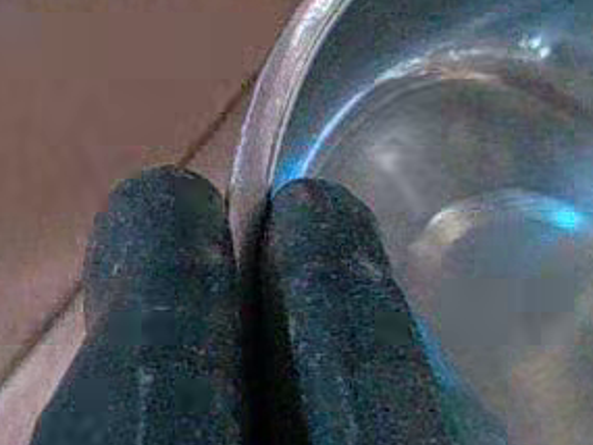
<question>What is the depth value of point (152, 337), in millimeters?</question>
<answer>64 mm</answer>
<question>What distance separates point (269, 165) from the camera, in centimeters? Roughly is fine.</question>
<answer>10 cm</answer>
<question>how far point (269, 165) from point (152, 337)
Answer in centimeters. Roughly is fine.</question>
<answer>4 cm</answer>
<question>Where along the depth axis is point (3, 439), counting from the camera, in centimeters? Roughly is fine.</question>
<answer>13 cm</answer>
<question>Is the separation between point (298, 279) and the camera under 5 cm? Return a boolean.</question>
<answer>False</answer>
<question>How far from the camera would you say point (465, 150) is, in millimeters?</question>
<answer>164 mm</answer>
